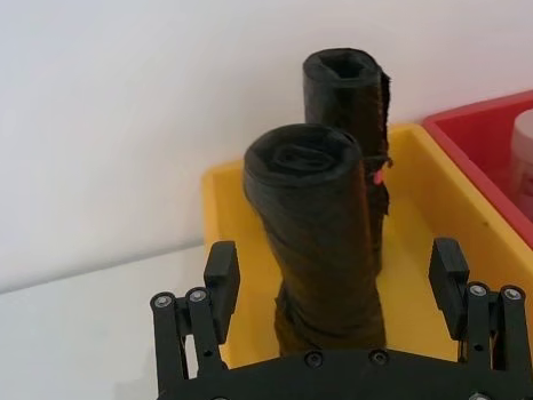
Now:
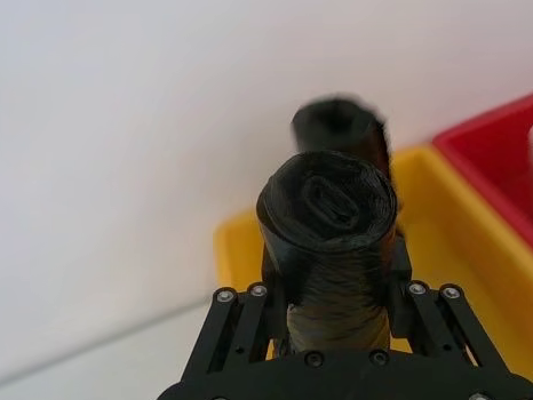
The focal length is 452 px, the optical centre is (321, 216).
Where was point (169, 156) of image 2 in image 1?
[175, 89]
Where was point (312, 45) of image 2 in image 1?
[327, 6]
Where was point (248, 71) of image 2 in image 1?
[263, 19]
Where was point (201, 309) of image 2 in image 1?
[177, 256]
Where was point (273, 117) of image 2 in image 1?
[280, 69]
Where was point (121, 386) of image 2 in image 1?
[89, 318]
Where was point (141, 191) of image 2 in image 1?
[141, 120]
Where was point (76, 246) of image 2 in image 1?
[67, 165]
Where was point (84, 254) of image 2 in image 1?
[73, 175]
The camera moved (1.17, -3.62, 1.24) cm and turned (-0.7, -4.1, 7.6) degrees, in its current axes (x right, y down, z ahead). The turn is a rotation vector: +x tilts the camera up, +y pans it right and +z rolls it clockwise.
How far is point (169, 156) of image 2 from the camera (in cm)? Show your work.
Match in image 1: (175, 89)
Lens distortion: small
Corrected for the turn = (175, 89) rotated by (0.7, 4.1, -7.6) degrees = (194, 104)
Disparity in y = 104 − 156 = -52 px
Pixels from centre = 104 − 216 = -112 px
Depth = (focal length × move down − pixels from centre × move ahead) ÷ disparity = (452 × (-3.62) − (-112) × 1.24) ÷ (-52) = (-1636.24 − (-138.88)) ÷ (-52) = -1497.36 ÷ (-52) = 28.8 cm
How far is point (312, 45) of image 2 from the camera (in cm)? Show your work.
Match in image 1: (327, 6)
Lens distortion: small
Corrected for the turn = (327, 6) rotated by (0.7, 4.1, -7.6) degrees = (331, -2)
Disparity in y = -2 − 45 = -47 px
Pixels from centre = -2 − 216 = -218 px
Depth = (focal length × move down − pixels from centre × move ahead) ÷ disparity = (452 × (-3.62) − (-218) × 1.24) ÷ (-47) = (-1636.24 − (-270.32)) ÷ (-47) = -1365.92 ÷ (-47) = 29.1 cm
